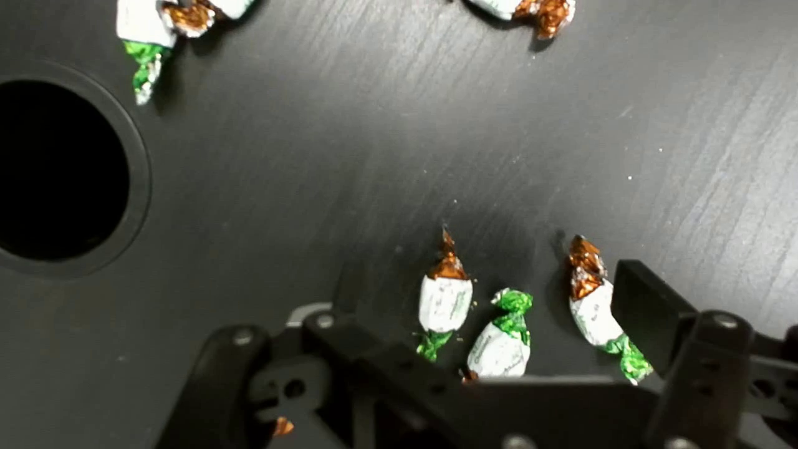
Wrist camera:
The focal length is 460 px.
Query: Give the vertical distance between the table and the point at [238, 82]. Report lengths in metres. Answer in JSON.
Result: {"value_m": 0.000}
